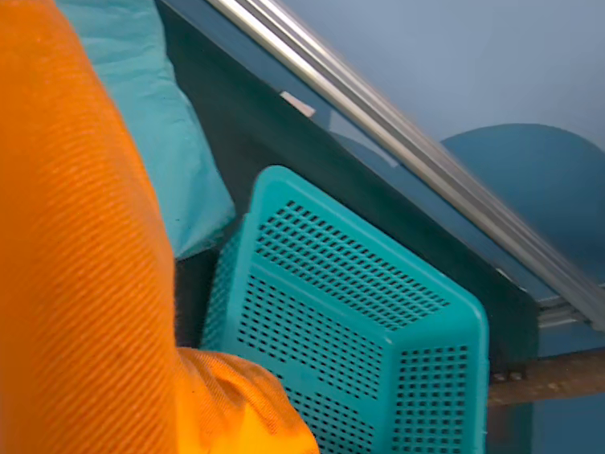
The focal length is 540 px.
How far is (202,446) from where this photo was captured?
0.751ft

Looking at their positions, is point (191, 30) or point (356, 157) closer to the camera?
point (191, 30)

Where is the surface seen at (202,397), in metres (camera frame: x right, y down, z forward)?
(-0.047, 0.076, 0.248)

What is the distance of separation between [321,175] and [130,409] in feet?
2.05

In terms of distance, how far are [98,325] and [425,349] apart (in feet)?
2.10

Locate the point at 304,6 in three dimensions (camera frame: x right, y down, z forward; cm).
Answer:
(-0.8, -22.4, 66.6)

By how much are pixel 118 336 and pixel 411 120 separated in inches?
26.99

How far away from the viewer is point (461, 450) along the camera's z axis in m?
0.61

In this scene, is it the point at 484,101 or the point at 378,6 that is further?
the point at 484,101

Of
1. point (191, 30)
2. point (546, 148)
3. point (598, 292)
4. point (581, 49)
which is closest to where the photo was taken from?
point (191, 30)

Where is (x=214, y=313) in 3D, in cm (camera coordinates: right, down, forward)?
(-8.3, 7.6, 49.8)

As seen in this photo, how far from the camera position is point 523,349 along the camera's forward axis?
0.90m

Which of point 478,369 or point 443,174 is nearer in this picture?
point 478,369

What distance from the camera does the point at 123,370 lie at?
82 mm

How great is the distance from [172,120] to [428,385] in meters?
0.40

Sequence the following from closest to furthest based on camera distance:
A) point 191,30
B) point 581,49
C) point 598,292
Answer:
point 191,30 < point 581,49 < point 598,292

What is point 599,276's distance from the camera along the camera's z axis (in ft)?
3.40

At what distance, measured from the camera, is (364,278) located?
0.63 meters

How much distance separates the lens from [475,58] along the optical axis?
0.71 meters

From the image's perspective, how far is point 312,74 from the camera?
0.66 m

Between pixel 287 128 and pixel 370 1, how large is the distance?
0.14 metres

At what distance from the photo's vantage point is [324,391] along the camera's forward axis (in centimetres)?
61.7
